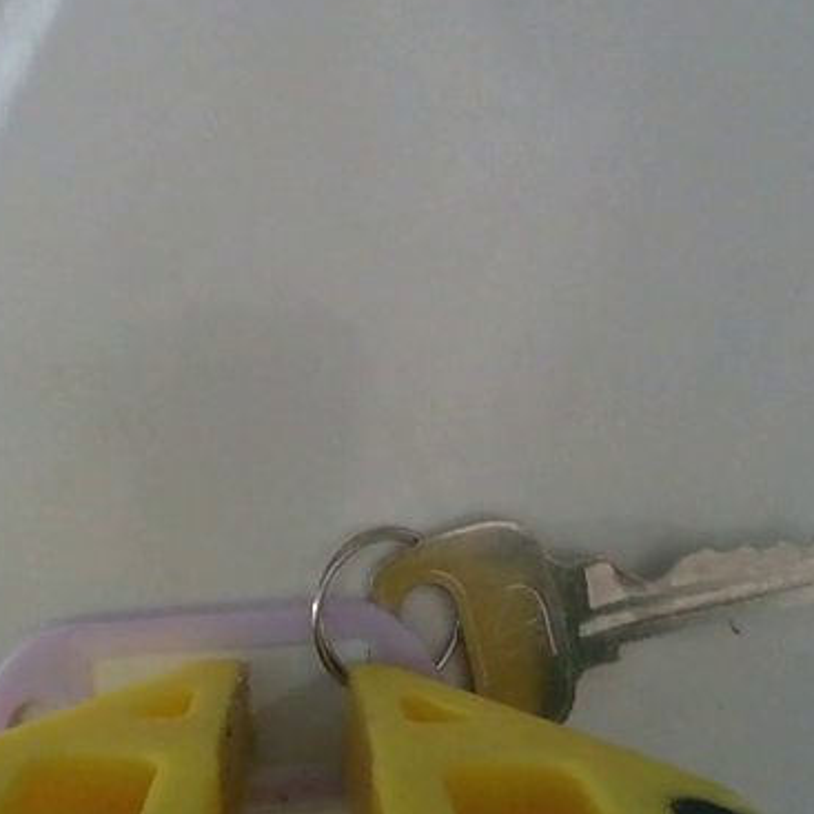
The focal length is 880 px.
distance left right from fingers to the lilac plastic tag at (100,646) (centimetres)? left: 2 centimeters
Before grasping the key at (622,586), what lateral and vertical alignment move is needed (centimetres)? right: 4 centimeters, up: 1 centimeter
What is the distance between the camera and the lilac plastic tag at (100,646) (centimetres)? 9 centimeters
